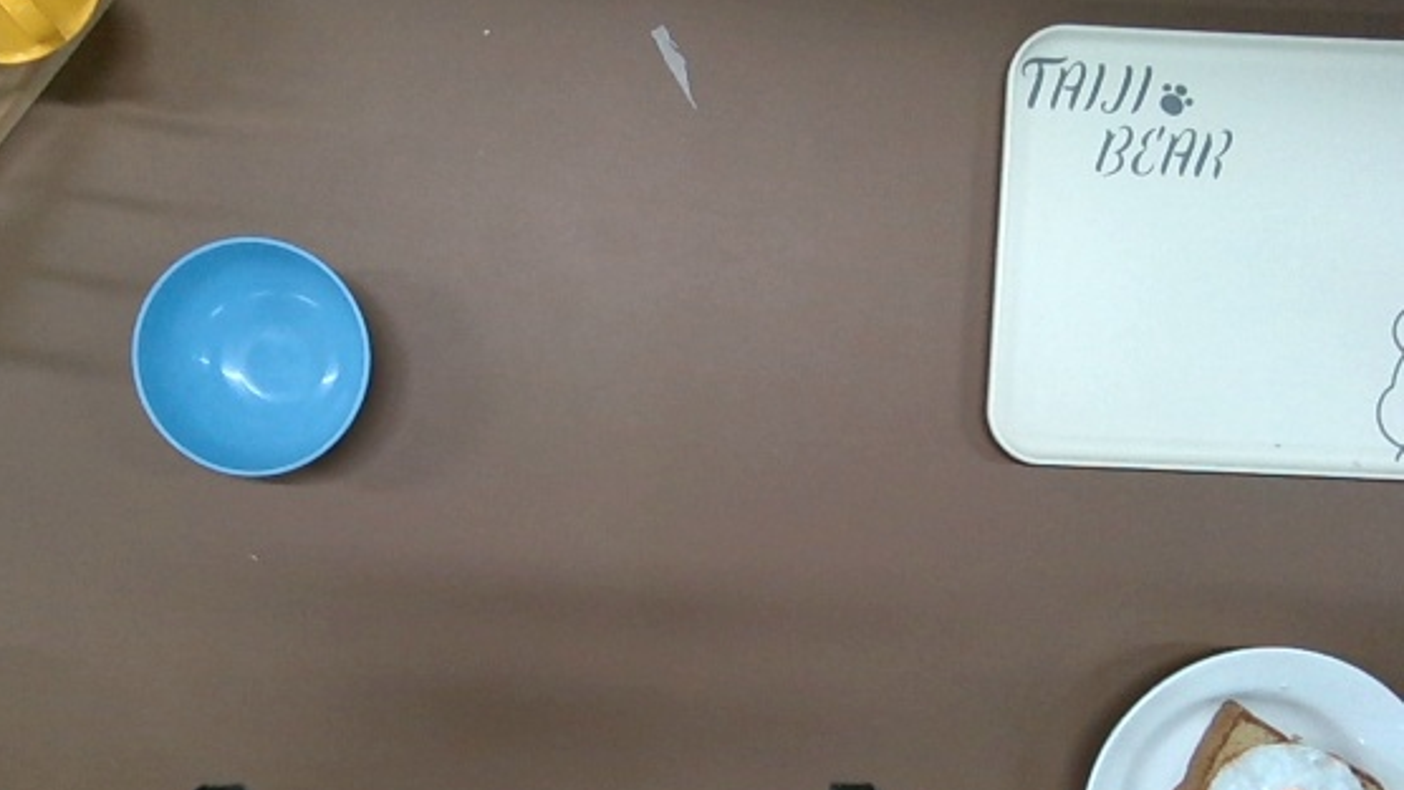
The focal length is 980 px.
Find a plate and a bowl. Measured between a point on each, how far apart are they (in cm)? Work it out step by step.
Plate: at (1329, 702), depth ≈ 58.6 cm
Bowl: at (251, 349), depth ≈ 58.6 cm
Gap in the image plane ≈ 68.5 cm
Depth gap = 58.6 − 58.6 = 0.0 cm
Total distance = √(gap in the image plane² + depth gap²) = √(68.5² + 0.0²) = 68.5 cm
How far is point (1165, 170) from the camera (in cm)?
59.2
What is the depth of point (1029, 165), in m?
0.59
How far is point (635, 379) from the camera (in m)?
0.60
